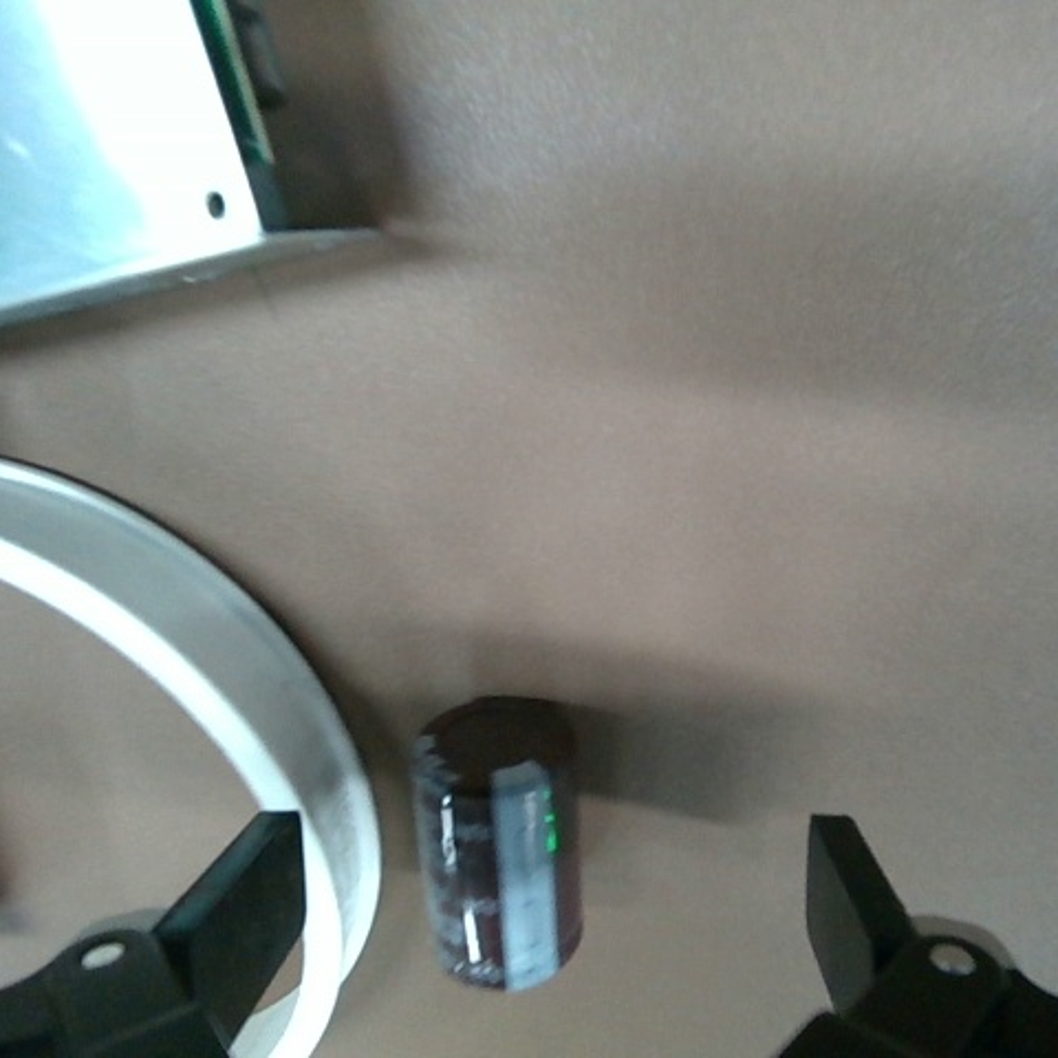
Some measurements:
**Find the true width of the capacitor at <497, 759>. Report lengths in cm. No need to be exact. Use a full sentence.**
The capacitor at <497, 759> has a width of 3cm.

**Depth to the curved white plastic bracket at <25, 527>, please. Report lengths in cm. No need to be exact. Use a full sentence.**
From the viewpoint of this photo, the curved white plastic bracket at <25, 527> is 15cm away.

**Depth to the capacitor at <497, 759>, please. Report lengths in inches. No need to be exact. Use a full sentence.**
The z-distance from the camera to the capacitor at <497, 759> is 6in.

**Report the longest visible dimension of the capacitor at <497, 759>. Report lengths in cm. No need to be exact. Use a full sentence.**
Tip to tip, the capacitor at <497, 759> measures about 5cm.

